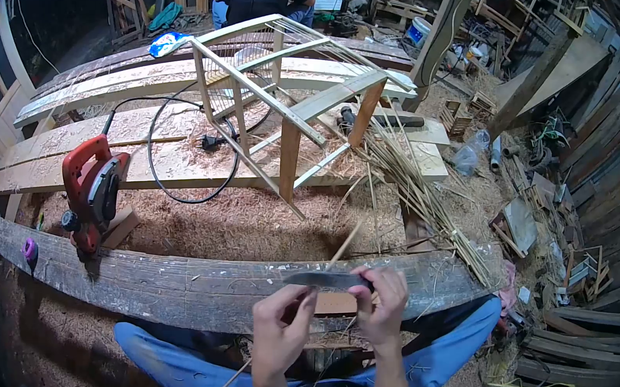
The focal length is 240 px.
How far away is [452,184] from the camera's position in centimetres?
129.6

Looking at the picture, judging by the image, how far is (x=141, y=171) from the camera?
461mm

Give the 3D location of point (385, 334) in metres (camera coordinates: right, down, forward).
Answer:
(0.106, 0.202, 0.284)

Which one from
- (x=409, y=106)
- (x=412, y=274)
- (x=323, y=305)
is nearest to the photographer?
(x=323, y=305)

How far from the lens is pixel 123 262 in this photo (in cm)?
34.5

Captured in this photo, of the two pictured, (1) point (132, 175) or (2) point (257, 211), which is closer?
(1) point (132, 175)

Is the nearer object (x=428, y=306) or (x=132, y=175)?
(x=428, y=306)

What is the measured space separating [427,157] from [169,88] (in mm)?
806

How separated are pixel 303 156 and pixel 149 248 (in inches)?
25.97

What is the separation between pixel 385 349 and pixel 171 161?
0.564 m

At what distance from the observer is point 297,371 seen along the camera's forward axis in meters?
0.495

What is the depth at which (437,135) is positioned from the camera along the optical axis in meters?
0.654

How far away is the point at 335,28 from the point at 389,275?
7.405 ft

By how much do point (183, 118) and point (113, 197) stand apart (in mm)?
272

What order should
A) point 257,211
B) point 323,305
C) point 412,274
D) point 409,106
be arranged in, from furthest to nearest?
point 409,106 → point 257,211 → point 412,274 → point 323,305

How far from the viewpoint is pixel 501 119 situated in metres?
1.280

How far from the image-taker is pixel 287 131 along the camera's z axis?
0.946 feet

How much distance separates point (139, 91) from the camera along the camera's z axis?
0.580 m

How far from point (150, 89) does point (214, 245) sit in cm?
58.1

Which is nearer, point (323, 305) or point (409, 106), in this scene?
point (323, 305)

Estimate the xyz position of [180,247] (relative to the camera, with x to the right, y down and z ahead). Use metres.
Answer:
(-0.459, 0.194, 0.740)

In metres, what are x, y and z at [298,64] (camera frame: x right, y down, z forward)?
(-0.040, -0.426, 0.705)

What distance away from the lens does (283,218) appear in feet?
2.954
